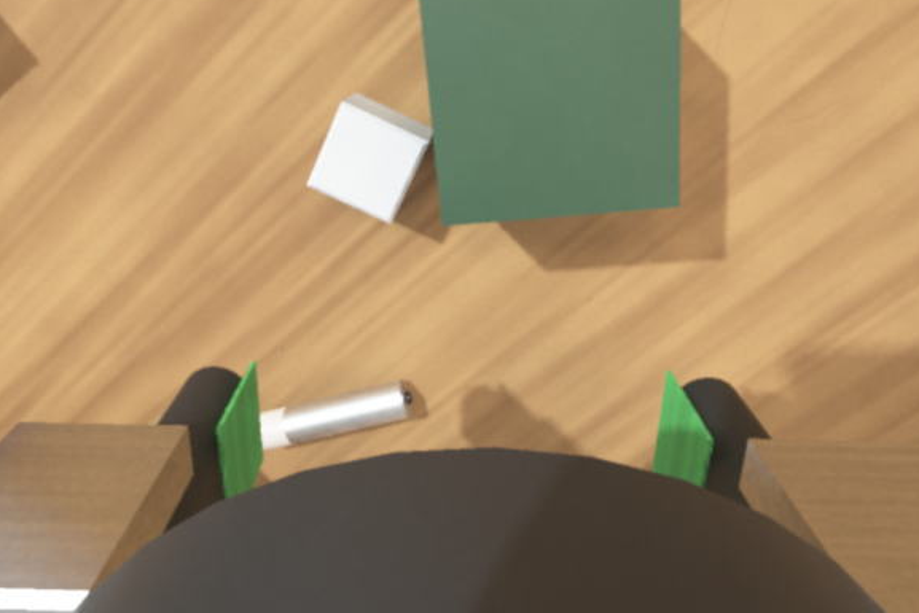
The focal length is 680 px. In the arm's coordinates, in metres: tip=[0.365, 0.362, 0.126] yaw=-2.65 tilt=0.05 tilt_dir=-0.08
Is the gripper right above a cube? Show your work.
Cube: pixel (370, 156)
Spot straight below the gripper: (465, 261)
Offset right in the image ≈ -0.021 m
Offset up in the image ≈ 0.032 m
Image right, in the arm's axes = (cos(yaw), sin(yaw)) = (cos(-2.65), sin(-2.65)) = (-0.882, -0.472)
Image up, in the arm's axes = (-sin(yaw), cos(yaw)) = (0.472, -0.882)
Move = offset right × image right + offset up × image up = -0.021 × (-0.882, -0.472) + 0.032 × (0.472, -0.882) = (0.034, -0.018) m
Target = tip + move = (0.365, 0.362) + (0.034, -0.018) = (0.399, 0.344) m
Length of the move = √(0.034² + (-0.018)²) = 0.038 m
Lined up (within 0.02 m)? 0.038 ≥ 0.02, so no
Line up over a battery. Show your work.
Battery: pixel (335, 414)
Spot straight below the gripper: (465, 261)
Offset right in the image ≈ -0.034 m
Offset up in the image ≈ -0.042 m
Image right, in the arm's axes = (cos(yaw), sin(yaw)) = (cos(-2.65), sin(-2.65)) = (-0.882, -0.472)
Image up, in the arm's axes = (-sin(yaw), cos(yaw)) = (0.472, -0.882)
Move = offset right × image right + offset up × image up = -0.034 × (-0.882, -0.472) + (-0.042) × (0.472, -0.882) = (0.010, 0.053) m
Target = tip + move = (0.365, 0.362) + (0.010, 0.053) = (0.375, 0.415) m
Length of the move = √(0.010² + 0.053²) = 0.054 m
Lined up to begin with (within 0.02 m)? 0.054 ≥ 0.02, so no
